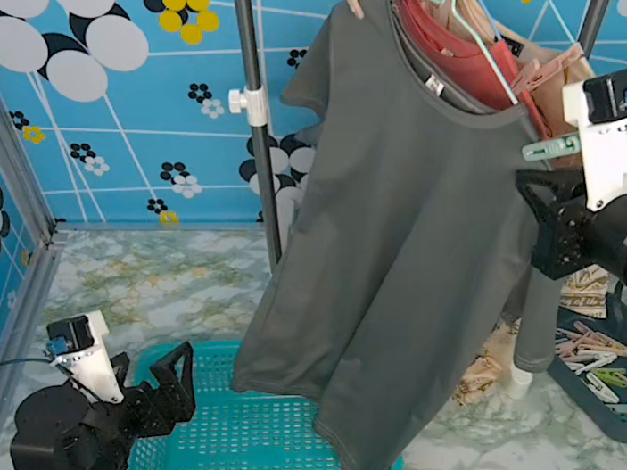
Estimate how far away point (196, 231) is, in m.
1.230
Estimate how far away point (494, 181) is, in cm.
57.1
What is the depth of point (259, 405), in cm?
99.4
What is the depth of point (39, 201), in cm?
121.2
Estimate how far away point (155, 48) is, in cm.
99.7
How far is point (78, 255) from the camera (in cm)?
119.5
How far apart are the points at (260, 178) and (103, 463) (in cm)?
47.4
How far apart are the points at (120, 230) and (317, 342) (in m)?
0.505
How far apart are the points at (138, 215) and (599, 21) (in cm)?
85.5
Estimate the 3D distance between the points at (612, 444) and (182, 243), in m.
0.800
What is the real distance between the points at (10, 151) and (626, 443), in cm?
107.9
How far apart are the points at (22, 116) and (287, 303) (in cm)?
56.4
